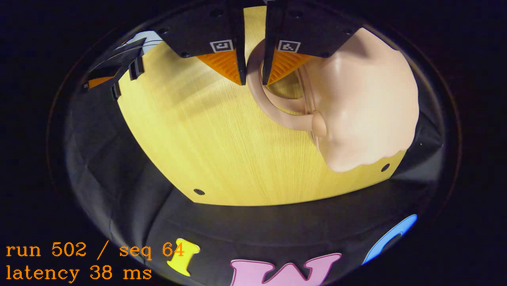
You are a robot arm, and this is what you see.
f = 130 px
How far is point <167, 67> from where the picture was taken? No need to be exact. 20cm
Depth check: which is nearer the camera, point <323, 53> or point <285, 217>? point <323, 53>
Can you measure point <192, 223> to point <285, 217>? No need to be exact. 37cm
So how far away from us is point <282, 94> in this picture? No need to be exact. 21cm
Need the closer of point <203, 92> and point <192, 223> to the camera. point <203, 92>
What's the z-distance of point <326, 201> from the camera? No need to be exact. 41cm
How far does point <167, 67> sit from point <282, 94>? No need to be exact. 28cm
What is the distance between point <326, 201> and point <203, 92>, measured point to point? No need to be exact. 60cm
